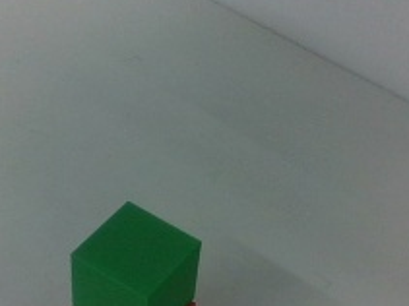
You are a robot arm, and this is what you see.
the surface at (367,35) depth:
74.3 centimeters
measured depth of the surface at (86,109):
69.3 centimeters
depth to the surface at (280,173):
66.1 centimeters
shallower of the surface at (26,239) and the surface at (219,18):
The surface at (26,239)
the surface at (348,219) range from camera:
63.3 centimeters
